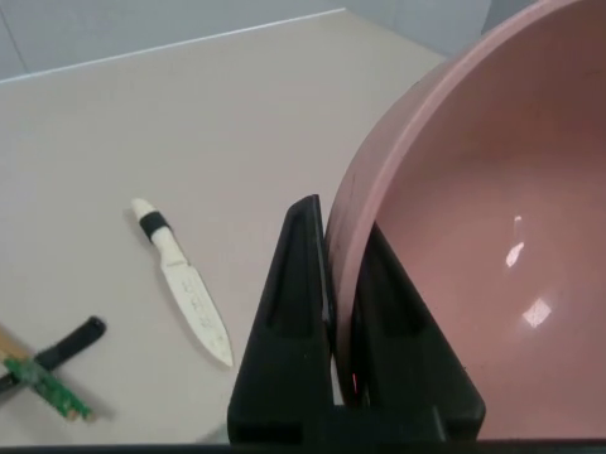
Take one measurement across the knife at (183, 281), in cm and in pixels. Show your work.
Real size ~ 2.6 cm
Edges: (170, 288), (199, 274)
Size in pixels = sqrt((199 - 170)**2 + (288 - 274)**2) = 32 px
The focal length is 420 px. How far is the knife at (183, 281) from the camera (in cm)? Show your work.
Depth = focal length * real size / size in pixels = 420 * 2.6 / 32 = 34.1 cm
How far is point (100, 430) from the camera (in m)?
0.273
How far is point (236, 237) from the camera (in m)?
0.412
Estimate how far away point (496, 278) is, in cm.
14.9
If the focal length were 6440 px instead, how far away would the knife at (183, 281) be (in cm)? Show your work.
Depth = focal length * real size / size in pixels = 6440 * 2.6 / 32 = 523.2 cm
